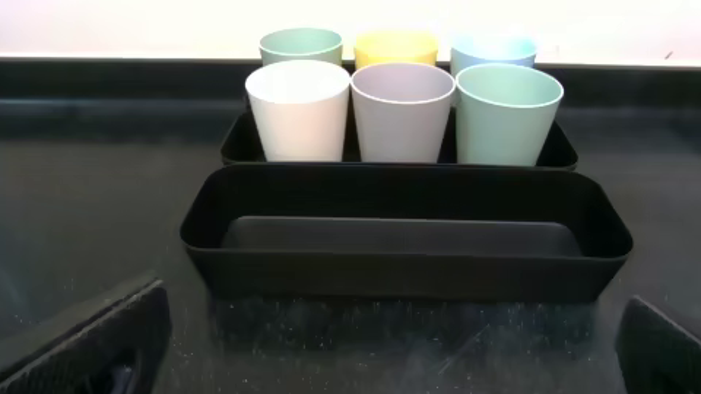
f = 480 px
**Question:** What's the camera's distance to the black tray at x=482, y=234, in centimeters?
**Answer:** 33.7 cm

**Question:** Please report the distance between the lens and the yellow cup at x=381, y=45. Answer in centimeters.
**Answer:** 40.8 cm

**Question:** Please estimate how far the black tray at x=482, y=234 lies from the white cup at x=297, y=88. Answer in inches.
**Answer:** 7.2 in

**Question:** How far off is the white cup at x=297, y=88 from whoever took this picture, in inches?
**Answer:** 14.9 in

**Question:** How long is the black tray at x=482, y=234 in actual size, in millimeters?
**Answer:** 267 mm

